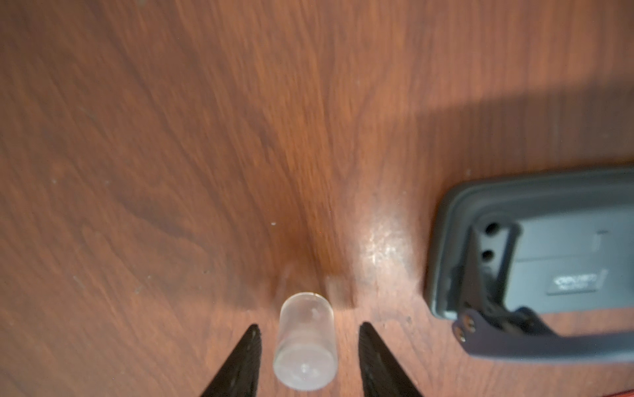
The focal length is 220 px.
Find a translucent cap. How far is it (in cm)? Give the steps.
Pixel: (305, 343)
Edges: (277, 341), (336, 341)
Span in pixels = 336 - 277 = 59 px
Physical span ≈ 2.4 cm
Depth = focal length * physical span / span in pixels = 220 * 2.4 / 59 = 8.9 cm
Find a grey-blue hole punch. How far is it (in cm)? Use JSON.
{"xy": [549, 267], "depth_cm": 9.1}
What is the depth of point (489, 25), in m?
0.073
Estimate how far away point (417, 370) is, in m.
0.126
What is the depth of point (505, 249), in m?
0.086
